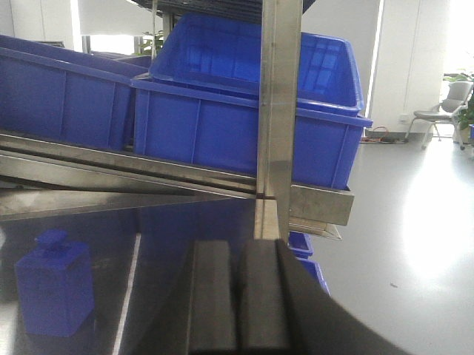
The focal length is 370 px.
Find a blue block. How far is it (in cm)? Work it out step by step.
Location: (53, 275)
Edges: (49, 230), (58, 335)
Apparent span = sqrt((58 - 49)^2 + (335 - 230)^2) = 105 px
Actual span: about 9.3 cm
Depth = focal length * actual span / apparent span = 370 * 9.3 / 105 = 32.8 cm
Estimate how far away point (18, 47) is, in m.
0.866
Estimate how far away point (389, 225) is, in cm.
230.2
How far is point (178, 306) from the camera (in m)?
0.084
